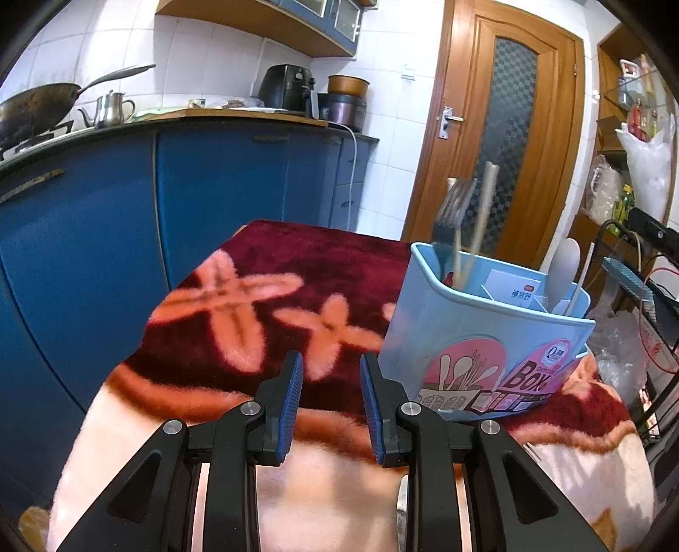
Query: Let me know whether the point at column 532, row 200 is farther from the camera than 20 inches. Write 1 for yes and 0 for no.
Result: 1
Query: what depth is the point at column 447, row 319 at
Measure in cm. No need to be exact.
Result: 12 centimetres from the camera.
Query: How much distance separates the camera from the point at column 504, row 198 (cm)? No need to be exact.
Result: About 111 centimetres.
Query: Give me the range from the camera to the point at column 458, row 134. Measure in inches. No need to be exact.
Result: Depth: 41 inches.
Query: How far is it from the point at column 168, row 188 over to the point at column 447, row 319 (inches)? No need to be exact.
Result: roughly 23 inches
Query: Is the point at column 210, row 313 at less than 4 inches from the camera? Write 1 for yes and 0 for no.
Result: 0
